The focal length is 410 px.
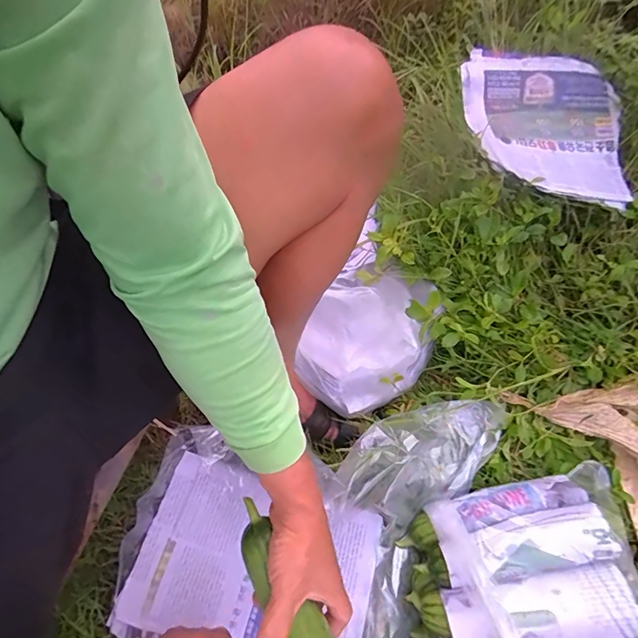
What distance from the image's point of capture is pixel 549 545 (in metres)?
0.484

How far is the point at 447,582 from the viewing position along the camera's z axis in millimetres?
493

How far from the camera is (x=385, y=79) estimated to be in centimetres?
30.7

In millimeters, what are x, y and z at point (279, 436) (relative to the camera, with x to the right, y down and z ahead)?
(-35, 104, 358)

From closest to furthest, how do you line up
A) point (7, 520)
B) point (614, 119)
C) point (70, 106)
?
point (70, 106) → point (7, 520) → point (614, 119)

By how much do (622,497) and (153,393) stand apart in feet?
2.107

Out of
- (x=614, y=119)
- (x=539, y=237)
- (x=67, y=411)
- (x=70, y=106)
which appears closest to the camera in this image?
(x=70, y=106)

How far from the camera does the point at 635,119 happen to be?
796mm

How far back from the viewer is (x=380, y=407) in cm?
63.0

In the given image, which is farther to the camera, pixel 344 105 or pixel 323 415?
pixel 323 415

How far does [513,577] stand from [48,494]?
501 mm

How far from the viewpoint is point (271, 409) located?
35.6cm

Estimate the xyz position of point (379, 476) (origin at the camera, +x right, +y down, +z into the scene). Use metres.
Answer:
(0.081, 0.212, 0.551)

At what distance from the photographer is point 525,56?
29.04 inches

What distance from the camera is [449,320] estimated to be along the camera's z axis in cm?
63.8

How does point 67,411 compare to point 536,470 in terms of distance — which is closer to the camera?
point 67,411

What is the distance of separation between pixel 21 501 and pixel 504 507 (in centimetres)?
52.4

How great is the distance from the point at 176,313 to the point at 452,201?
1.578 ft

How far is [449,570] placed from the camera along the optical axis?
49.1 centimetres

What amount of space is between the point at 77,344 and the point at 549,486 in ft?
1.944

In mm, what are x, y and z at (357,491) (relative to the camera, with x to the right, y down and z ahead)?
(51, 230, 545)

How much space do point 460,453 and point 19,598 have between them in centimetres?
52.2
